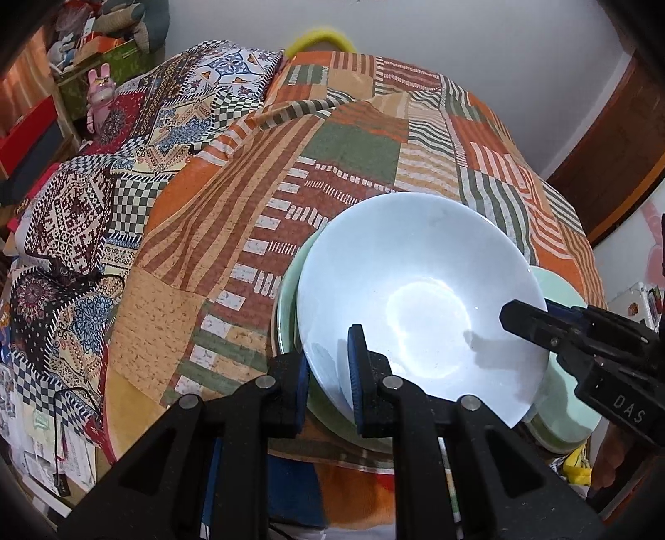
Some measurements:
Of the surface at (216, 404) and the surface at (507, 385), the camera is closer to the surface at (216, 404).
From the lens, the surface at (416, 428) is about 5.5 cm away.
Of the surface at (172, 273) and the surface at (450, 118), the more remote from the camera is the surface at (450, 118).
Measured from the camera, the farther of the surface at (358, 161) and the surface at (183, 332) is the surface at (358, 161).
